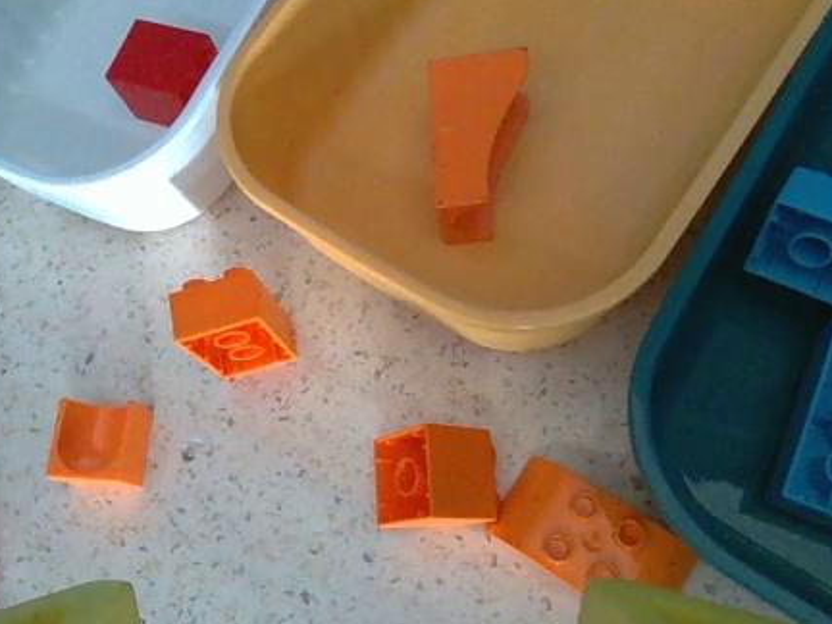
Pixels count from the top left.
### Which direction, right or left as seen by the camera, moves the orange brick at <580, 532> horizontally farther from the paler orange block at <230, 322>?
right

### To keep the orange brick at <580, 532> in the shot while discarding one half, right or left, which half goes?
left

